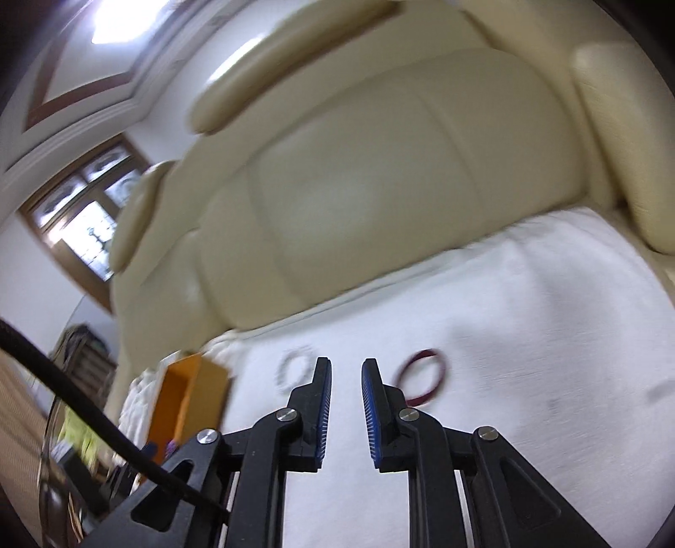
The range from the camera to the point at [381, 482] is 18.0 cm.
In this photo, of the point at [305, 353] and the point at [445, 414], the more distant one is the point at [305, 353].
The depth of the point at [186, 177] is 50.6 cm.
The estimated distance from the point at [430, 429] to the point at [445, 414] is 14.7 cm.
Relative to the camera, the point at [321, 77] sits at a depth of 32.8 cm.
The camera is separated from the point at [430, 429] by 6.9 cm.
